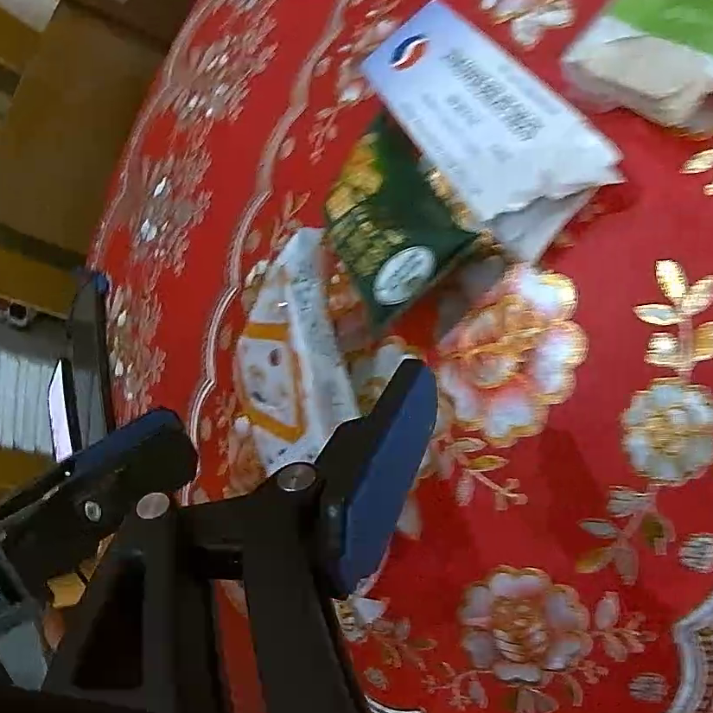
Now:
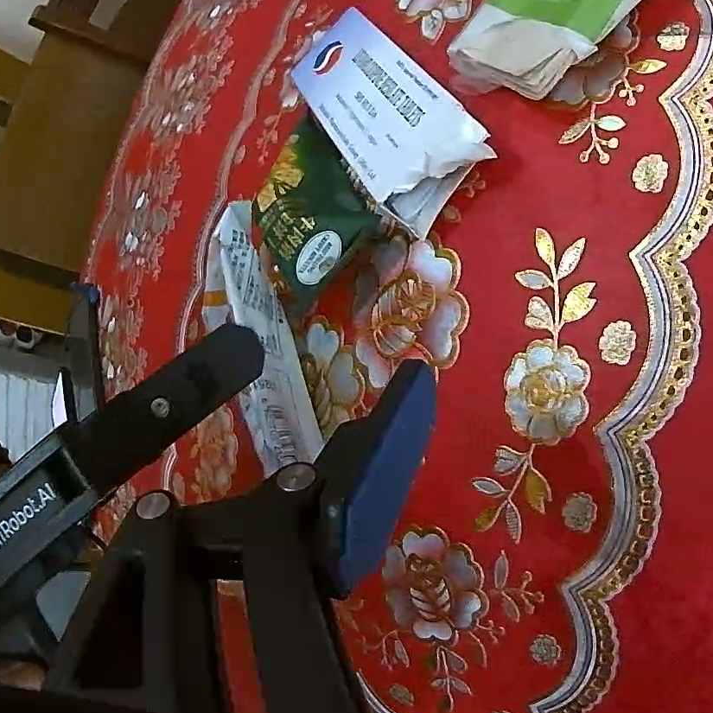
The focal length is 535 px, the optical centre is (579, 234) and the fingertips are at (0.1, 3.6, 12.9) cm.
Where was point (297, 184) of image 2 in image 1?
[376, 191]
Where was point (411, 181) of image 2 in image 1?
[523, 200]
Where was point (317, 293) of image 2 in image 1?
[395, 313]
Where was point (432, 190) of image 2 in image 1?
[544, 211]
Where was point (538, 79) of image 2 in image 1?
[678, 104]
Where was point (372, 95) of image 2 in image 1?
[469, 99]
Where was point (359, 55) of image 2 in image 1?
[449, 54]
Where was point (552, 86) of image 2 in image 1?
[691, 113]
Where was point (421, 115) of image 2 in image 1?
[536, 128]
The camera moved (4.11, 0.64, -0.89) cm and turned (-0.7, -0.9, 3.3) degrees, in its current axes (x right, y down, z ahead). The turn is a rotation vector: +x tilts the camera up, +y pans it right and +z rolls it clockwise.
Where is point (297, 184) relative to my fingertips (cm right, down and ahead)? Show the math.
Same point in image 1: (376, 191)
Lens distortion: too large to triangulate
Estimated depth ≈ 19.2 cm
Right of the camera ≈ -11.3 cm
Down from the camera ≈ -2.0 cm
From the fingertips = (right, down, depth) - fingertips = (-11.3, -2.0, 19.2) - (0.1, 3.6, 12.9) = (-11.4, -5.6, 6.3) cm
Is that point where the fingertips would close? no
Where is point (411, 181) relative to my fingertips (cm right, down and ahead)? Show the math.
Same point in image 1: (523, 200)
Lens distortion: small
Corrected for the turn = (523, 200) rotated by (0.7, 0.9, -3.3) degrees = (529, 197)
Disparity in x = 529 - 411 = 118 px
Pixels from centre = 529 - 579 = -50 px
Depth = (focal length · move right - pixels from centre · move ahead) / disparity = (535 · 4.11 - (-50) · (-0.89)) / 118 = (2198.85 - 44.5) / 118 = 2154.35 / 118 = 18.3 cm
Right of the camera ≈ -6.0 cm
Down from the camera ≈ -1.9 cm
From the fingertips = (right, down, depth) - fingertips = (-6.0, -1.9, 18.3) - (0.1, 3.6, 12.9) = (-6.1, -5.5, 5.4) cm
Is that point where the fingertips would close? no
